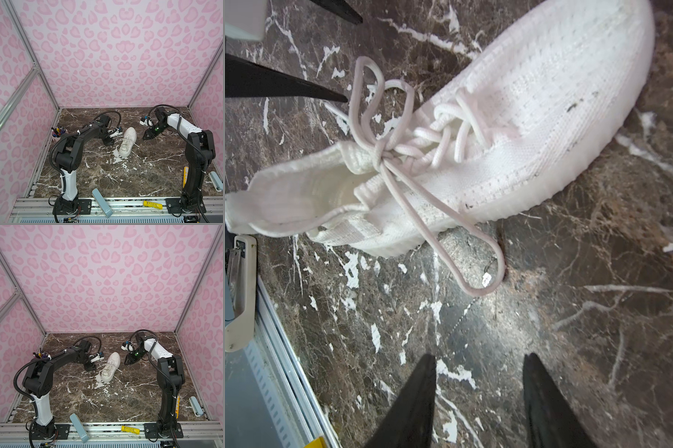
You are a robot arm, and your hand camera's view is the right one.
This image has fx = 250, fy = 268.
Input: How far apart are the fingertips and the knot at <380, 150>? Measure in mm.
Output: That's about 115 millimeters.
